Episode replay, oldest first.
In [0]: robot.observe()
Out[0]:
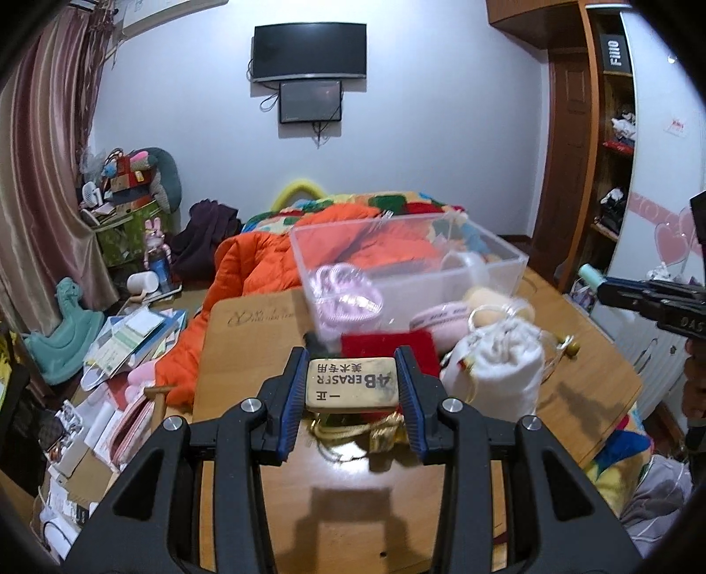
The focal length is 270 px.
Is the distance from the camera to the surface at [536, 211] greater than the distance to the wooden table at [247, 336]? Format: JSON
{"value": true}
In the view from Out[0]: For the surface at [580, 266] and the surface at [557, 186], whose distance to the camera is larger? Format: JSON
{"value": "surface at [557, 186]"}
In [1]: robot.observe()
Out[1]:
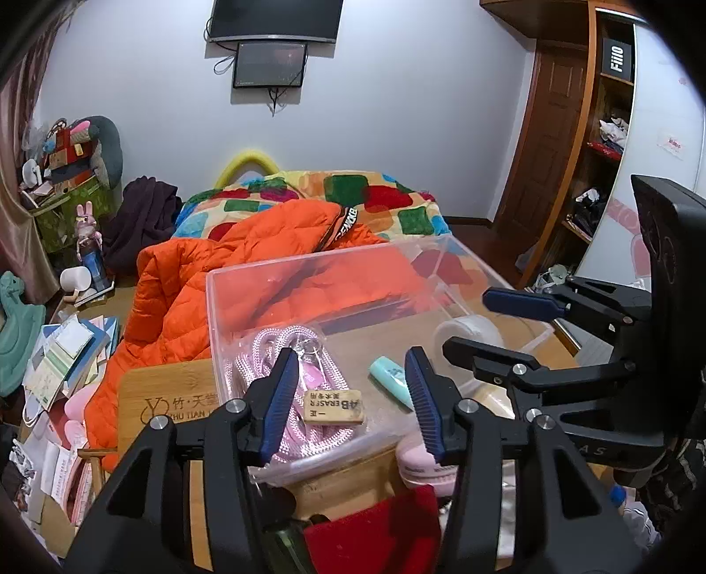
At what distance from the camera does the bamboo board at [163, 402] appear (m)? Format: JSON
{"value_m": 0.171}
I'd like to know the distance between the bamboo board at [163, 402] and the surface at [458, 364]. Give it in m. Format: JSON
{"value_m": 0.229}
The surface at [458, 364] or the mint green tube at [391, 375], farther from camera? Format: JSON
{"value": "mint green tube at [391, 375]"}
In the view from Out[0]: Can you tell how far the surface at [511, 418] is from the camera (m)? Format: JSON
{"value_m": 0.168}
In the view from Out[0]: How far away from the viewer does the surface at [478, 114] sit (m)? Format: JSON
{"value_m": 1.660}
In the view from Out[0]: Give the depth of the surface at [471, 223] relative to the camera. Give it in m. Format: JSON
{"value_m": 0.363}
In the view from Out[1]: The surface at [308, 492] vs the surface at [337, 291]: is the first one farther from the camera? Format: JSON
{"value": false}
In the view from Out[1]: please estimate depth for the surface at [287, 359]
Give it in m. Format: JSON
{"value_m": 0.107}
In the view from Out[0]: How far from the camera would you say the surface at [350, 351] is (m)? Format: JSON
{"value_m": 0.195}
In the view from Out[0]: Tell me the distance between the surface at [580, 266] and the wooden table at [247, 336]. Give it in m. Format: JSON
{"value_m": 1.833}
